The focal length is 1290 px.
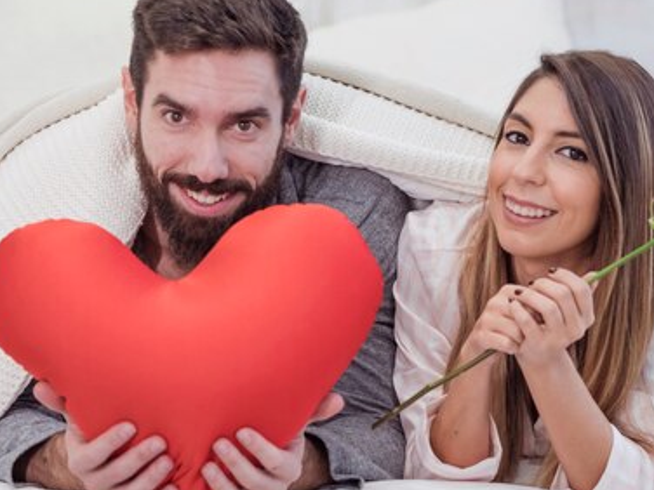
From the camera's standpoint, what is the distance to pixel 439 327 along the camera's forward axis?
52.2 inches

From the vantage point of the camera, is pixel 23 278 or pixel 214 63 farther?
pixel 214 63

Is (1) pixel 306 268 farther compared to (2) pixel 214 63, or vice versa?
(2) pixel 214 63

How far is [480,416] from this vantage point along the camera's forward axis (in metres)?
1.20

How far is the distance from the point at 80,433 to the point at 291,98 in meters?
0.48

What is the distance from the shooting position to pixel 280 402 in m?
1.03

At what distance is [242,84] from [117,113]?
0.21 m

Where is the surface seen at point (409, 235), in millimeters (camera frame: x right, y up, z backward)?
(89, 10, -1388)

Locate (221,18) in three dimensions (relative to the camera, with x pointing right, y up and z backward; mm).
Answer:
(-107, 231, -1319)

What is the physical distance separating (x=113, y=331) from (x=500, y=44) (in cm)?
139

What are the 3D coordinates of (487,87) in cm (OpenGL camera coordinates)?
(27, 27, -217)

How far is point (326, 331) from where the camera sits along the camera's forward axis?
1.04m

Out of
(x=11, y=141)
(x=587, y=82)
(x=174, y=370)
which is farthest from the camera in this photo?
(x=11, y=141)

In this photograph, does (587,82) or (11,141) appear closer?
(587,82)

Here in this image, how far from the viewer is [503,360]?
1.26 meters

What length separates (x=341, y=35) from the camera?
2292 millimetres

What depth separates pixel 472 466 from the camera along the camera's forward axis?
120 cm

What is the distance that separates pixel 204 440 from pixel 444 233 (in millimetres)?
444

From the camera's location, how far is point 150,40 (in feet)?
4.44

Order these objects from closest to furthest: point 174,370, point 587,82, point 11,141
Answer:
1. point 174,370
2. point 587,82
3. point 11,141

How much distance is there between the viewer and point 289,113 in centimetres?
140

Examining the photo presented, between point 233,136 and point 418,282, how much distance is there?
24 cm

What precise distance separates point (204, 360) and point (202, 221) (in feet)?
1.14
